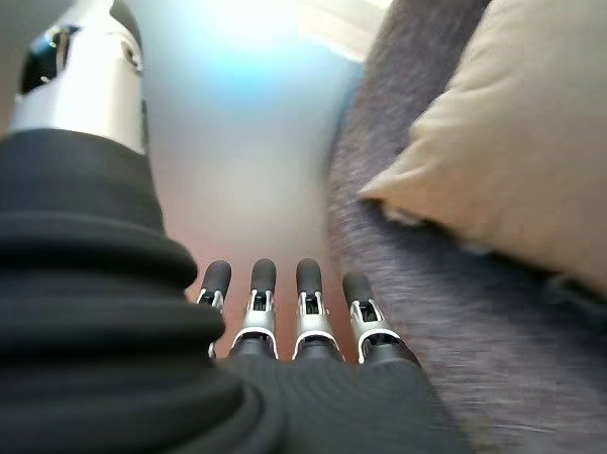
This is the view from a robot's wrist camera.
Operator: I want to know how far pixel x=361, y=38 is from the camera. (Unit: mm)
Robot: 560
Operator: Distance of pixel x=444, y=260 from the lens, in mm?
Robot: 330
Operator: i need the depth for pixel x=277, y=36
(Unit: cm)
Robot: 54.3
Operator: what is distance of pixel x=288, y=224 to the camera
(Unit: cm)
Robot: 58.7
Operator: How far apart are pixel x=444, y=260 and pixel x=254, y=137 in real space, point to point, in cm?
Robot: 38.0
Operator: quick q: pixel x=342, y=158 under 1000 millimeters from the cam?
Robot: Yes
